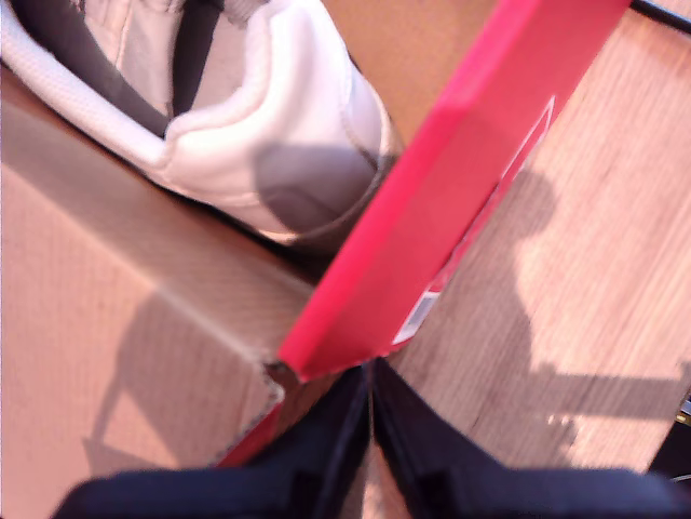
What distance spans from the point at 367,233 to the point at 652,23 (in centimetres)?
16.1

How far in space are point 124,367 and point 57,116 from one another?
0.315 feet

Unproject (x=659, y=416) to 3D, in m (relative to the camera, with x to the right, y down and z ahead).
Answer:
(0.103, 0.051, 0.169)

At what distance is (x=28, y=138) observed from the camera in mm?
129

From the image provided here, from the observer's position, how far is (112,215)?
0.12m

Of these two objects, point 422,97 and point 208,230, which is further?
point 422,97

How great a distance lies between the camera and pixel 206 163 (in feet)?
0.40

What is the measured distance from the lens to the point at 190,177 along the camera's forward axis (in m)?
0.13

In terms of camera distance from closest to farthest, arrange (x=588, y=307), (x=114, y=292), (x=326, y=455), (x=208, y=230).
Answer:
(x=326, y=455) < (x=114, y=292) < (x=208, y=230) < (x=588, y=307)

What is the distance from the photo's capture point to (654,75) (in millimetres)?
177

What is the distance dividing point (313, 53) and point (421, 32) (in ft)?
0.29

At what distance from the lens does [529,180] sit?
186 millimetres

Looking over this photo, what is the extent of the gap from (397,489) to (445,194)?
0.194ft

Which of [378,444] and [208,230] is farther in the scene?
[208,230]

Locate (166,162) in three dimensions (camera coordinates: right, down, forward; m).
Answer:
(-0.049, -0.028, 0.127)

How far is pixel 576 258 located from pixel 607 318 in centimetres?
2.4

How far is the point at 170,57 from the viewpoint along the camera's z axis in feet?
0.59

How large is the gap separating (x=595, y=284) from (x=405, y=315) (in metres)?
0.08

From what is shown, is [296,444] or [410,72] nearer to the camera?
[296,444]

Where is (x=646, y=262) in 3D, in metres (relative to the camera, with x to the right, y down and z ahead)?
(0.102, -0.003, 0.173)

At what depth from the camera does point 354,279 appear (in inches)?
3.40

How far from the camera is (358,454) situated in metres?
0.10

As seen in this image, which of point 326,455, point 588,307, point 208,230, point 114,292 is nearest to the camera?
point 326,455
